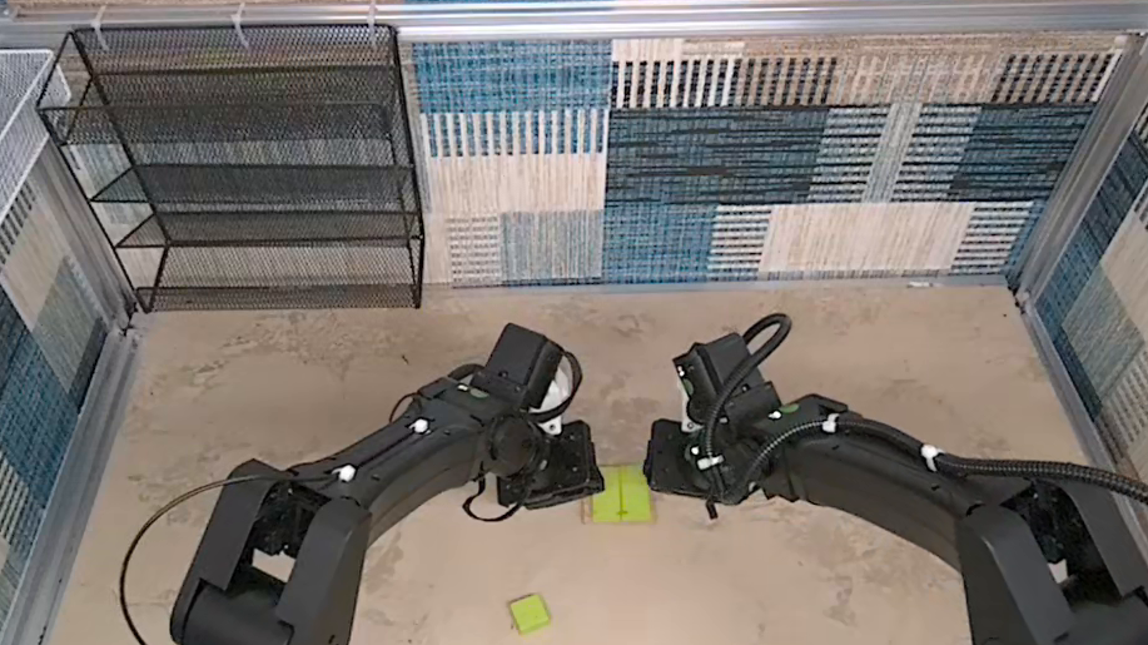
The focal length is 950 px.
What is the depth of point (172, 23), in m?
0.94
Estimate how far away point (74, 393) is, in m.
1.17
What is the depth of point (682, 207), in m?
1.18
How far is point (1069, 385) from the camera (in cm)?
118.2
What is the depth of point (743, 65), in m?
1.03
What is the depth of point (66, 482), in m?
1.11
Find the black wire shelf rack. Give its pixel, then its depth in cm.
(227, 170), 112.6 cm
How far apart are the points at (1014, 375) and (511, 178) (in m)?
0.65
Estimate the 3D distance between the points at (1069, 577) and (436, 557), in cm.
60.9
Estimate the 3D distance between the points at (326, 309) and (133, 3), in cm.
41.5
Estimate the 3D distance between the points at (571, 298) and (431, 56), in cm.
36.0
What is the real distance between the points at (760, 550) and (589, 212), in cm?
46.0
